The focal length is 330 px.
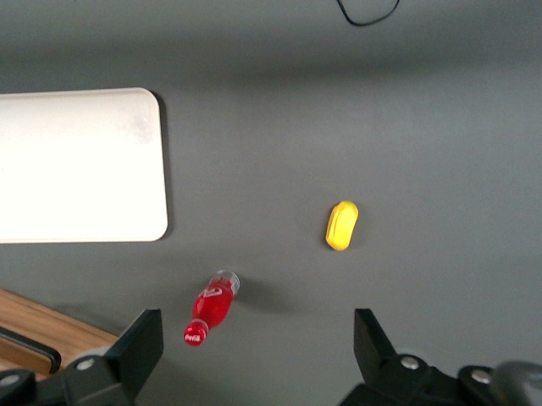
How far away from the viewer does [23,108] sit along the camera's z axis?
575 mm

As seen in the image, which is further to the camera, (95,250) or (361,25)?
(95,250)

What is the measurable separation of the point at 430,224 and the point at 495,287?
0.167 metres

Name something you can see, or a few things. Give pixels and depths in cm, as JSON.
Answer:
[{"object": "bottle", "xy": [212, 307], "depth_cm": 47.6}, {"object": "lemon", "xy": [341, 225], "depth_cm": 53.1}, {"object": "tray", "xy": [80, 165], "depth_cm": 58.3}]

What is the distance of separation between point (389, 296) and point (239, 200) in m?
0.322

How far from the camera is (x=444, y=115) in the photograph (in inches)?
21.33

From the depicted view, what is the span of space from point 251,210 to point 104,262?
0.298 m

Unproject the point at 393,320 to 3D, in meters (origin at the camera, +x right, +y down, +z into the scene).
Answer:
(0.217, 0.214, 0.594)

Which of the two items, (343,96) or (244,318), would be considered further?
(244,318)

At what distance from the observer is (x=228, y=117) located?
560 mm

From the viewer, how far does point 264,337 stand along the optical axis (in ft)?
2.009

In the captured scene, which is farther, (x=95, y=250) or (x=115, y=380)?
(x=95, y=250)

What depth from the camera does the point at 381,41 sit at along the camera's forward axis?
0.532m

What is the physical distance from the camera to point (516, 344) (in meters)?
0.590

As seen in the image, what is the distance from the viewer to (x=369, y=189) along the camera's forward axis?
1.850 feet

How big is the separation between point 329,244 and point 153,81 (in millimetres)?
409

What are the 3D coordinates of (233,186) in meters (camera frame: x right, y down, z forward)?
(-0.073, -0.030, 0.575)

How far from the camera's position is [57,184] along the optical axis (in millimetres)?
590
